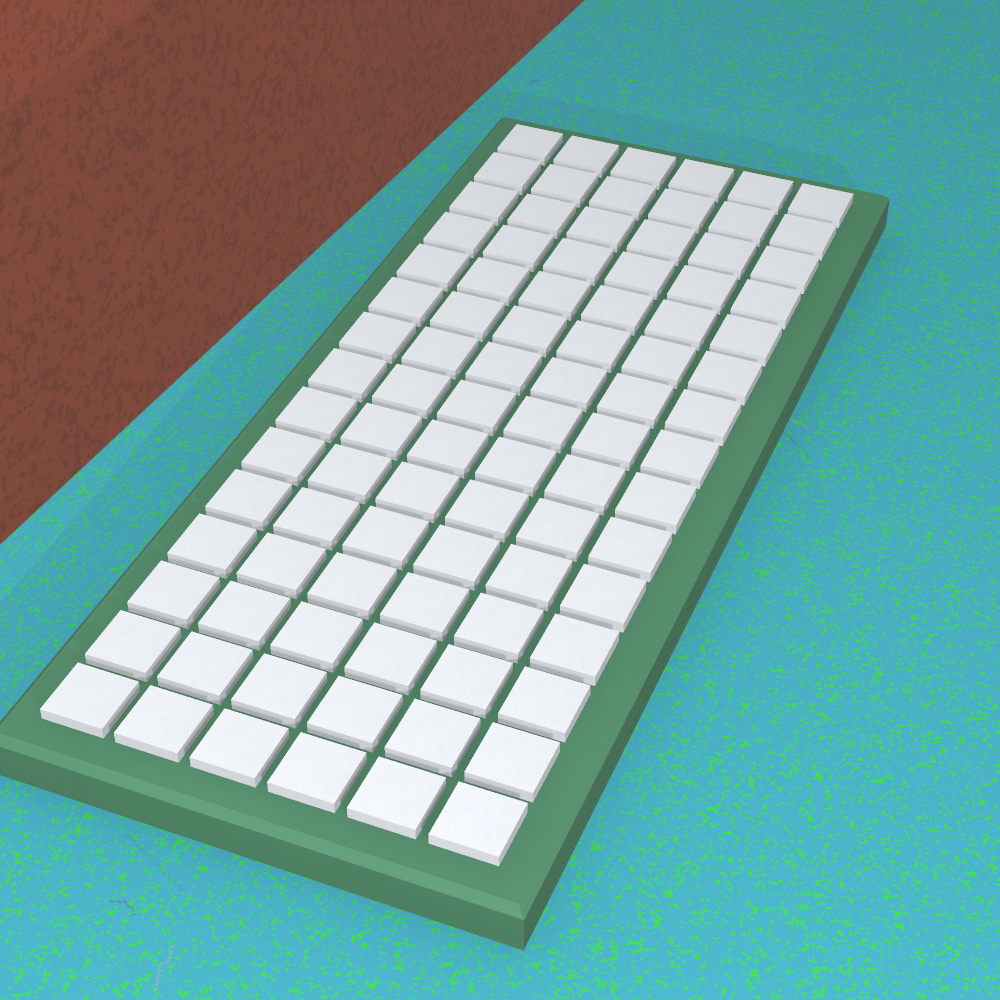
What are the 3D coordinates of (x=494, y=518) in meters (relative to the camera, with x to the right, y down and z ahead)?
(-0.001, 0.005, 0.505)

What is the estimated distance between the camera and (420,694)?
18.12 inches

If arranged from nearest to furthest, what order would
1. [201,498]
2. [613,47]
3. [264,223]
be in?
[201,498] → [613,47] → [264,223]

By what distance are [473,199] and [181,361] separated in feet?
1.74

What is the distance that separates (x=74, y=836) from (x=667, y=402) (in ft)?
0.64

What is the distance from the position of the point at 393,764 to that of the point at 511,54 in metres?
1.01

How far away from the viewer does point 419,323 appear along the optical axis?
57.2 centimetres

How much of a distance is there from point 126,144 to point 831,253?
1.669 feet

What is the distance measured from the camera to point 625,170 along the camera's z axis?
63.2 cm

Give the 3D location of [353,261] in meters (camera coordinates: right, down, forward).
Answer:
(-0.045, -0.073, 0.624)

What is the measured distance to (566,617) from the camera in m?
0.48

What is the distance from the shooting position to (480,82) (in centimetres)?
135.8

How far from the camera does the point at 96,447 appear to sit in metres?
1.07

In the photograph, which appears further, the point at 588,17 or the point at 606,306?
the point at 588,17

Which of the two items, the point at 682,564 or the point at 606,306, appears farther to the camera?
the point at 606,306

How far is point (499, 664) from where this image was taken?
46.5 centimetres

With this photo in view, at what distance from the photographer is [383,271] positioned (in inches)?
23.40

